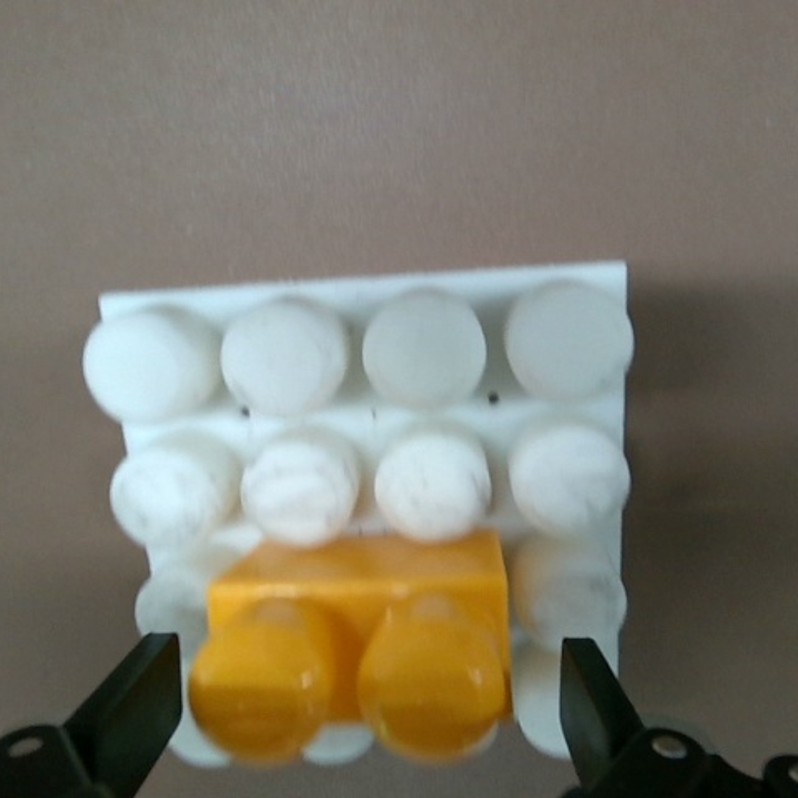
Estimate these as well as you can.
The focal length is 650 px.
Relative to where the gripper currently aims, the yellow block lies 0.4cm to the right and 2.1cm up.
The yellow block sits 12.6cm from the camera.
